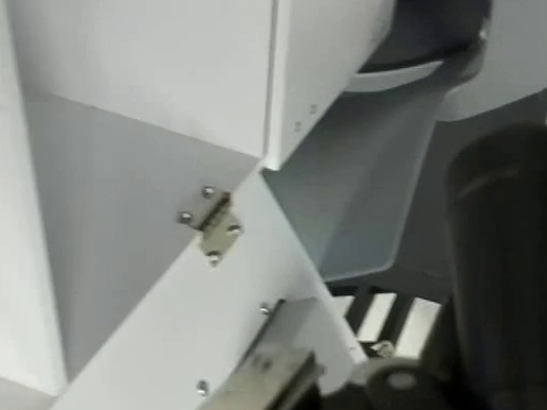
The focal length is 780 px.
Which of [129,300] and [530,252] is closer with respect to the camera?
[530,252]

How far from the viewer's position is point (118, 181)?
1.765ft

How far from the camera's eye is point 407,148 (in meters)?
0.647

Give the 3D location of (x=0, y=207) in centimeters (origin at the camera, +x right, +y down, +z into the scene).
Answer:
(-10.6, 0.2, 32.5)

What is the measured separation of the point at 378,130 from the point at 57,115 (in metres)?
0.260

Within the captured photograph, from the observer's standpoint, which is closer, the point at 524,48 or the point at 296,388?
the point at 296,388

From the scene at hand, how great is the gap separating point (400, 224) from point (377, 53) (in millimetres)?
281

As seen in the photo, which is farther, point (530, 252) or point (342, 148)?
point (342, 148)

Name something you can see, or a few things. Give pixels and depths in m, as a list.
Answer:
- bottle (527,200): 0.140 m

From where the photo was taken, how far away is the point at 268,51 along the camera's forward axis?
0.526 meters

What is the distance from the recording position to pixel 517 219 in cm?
13.8

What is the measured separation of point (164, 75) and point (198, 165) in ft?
0.226

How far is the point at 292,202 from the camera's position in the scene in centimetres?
66.5

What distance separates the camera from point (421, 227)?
1149 millimetres

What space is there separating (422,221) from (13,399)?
2.714ft

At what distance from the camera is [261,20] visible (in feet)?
1.691

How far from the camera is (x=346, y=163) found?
0.670 m

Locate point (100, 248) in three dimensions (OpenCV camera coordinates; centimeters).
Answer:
(-10.0, 2.6, 47.8)
